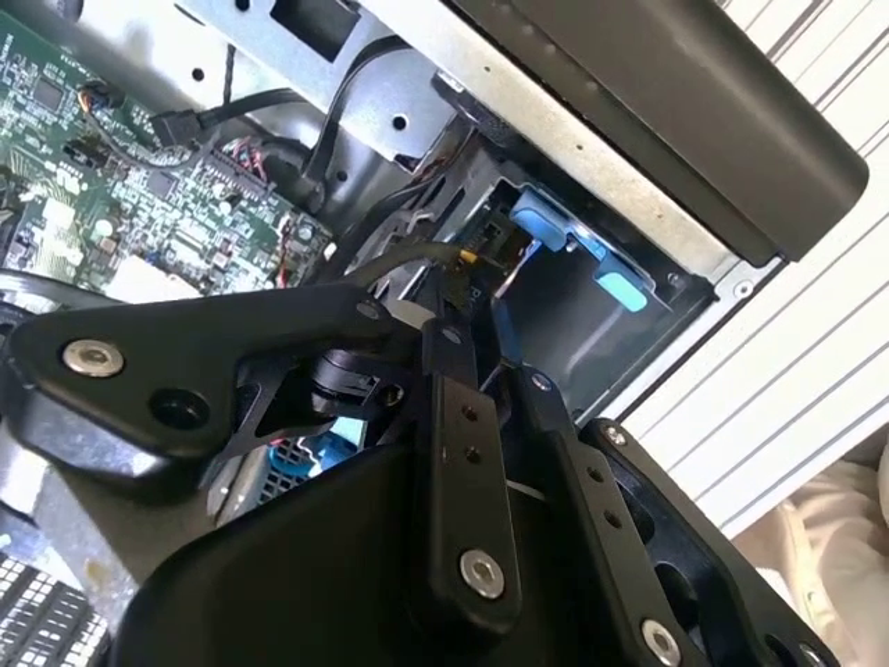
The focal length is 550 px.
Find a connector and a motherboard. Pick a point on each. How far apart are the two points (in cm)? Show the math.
Connector: at (177, 128), depth ≈ 23.8 cm
Motherboard: at (90, 221), depth ≈ 28.2 cm
Difference in the image plane ≈ 7.3 cm
Depth difference = 28.2 − 23.8 = 4.4 cm
Straight-line distance = √(difference in the image plane² + depth difference²) = √(7.3² + 4.4²) = 8.5 cm
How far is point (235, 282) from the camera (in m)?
0.300
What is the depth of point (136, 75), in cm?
26.3
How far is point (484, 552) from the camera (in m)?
0.068
